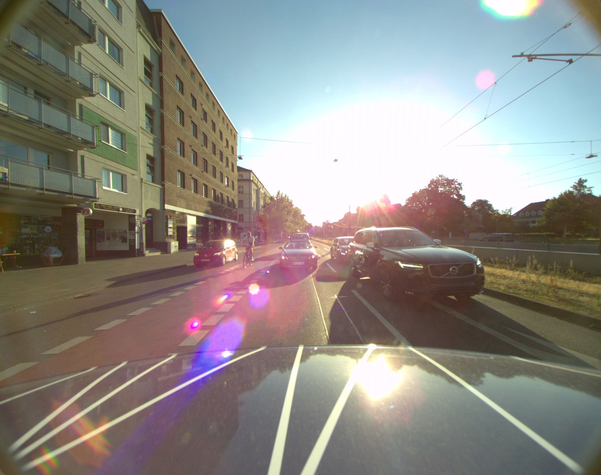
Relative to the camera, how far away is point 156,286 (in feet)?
25.4

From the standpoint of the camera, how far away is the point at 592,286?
581 centimetres

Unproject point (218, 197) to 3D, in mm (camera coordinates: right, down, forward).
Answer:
(-11831, -5927, 29974)

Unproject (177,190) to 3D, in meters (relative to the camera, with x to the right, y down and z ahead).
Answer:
(-11.86, -4.71, 20.24)

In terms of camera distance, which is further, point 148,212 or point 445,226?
point 445,226

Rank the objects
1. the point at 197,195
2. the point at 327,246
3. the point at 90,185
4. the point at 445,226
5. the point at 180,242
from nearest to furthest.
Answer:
the point at 90,185 → the point at 180,242 → the point at 197,195 → the point at 327,246 → the point at 445,226

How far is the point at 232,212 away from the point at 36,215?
24.7 metres

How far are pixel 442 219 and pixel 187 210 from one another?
67883 mm

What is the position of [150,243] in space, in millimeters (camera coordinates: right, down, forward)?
(-12813, 342, 17884)

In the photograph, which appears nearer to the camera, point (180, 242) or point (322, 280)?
point (322, 280)

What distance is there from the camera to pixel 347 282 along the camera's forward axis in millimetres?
7442

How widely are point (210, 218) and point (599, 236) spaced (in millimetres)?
29623

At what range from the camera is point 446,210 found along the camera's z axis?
61.0 meters

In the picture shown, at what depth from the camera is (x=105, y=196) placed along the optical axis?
12.9 meters

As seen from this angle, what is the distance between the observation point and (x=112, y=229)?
15.4m

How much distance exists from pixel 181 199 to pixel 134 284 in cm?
1490

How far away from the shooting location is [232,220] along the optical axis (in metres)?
36.1

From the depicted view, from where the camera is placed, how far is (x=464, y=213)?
60.4 meters

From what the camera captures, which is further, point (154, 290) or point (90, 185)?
point (90, 185)

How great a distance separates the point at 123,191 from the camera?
564 inches

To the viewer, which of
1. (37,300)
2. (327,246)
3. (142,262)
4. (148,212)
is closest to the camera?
(37,300)

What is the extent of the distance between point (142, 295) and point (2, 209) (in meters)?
10.8

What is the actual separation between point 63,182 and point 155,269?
5639 millimetres
